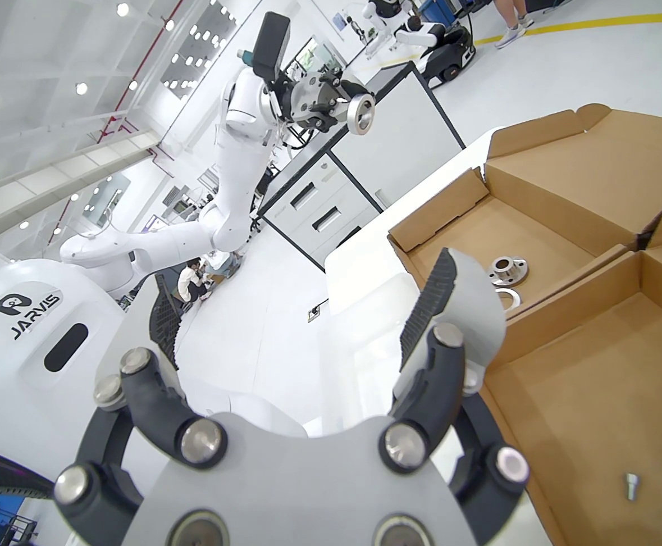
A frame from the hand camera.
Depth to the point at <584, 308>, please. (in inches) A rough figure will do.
Its depth is about 12 in.
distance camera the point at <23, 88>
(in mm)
Maybe 3001 mm.
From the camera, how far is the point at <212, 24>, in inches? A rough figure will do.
It's roughly 182 in from the lens.
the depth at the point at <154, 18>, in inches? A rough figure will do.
159 in.
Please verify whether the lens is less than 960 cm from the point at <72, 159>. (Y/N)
Y
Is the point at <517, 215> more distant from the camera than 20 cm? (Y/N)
Y
